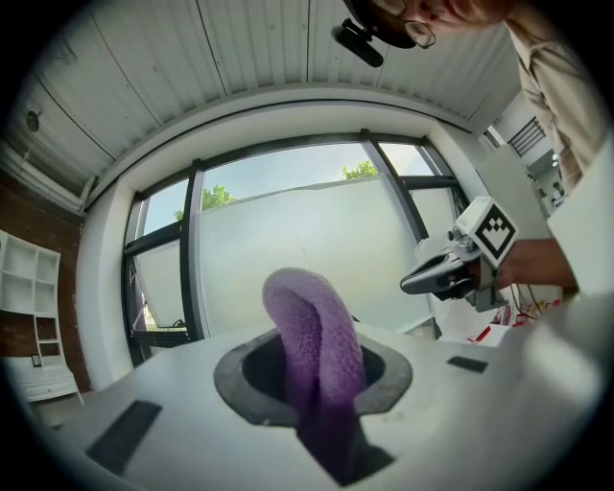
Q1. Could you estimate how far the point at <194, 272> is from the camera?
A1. The depth is 842 millimetres.

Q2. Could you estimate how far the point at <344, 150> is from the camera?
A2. The depth is 1227 millimetres.

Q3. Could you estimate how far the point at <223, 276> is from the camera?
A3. The depth is 911 millimetres.

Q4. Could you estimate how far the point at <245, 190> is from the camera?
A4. The depth is 1100 millimetres.

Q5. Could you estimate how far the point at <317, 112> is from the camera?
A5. The depth is 958 millimetres.

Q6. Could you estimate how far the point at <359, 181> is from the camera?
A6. The depth is 1101 millimetres.

